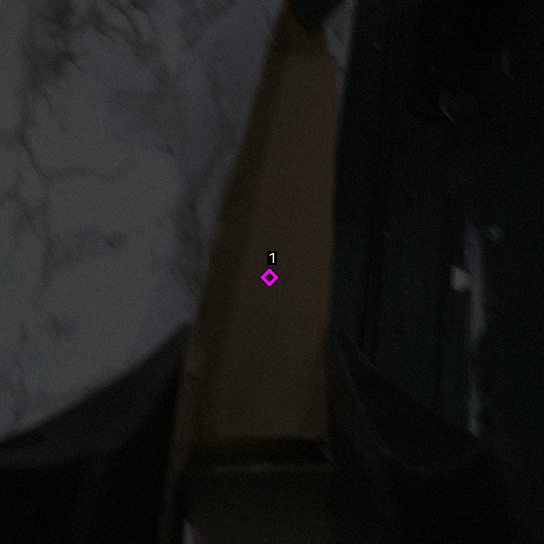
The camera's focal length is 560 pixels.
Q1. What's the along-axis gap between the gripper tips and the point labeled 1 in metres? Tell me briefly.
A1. Around 0.010 meters to go.

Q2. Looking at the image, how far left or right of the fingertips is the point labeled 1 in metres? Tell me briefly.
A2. Just about 0.002 meters right.

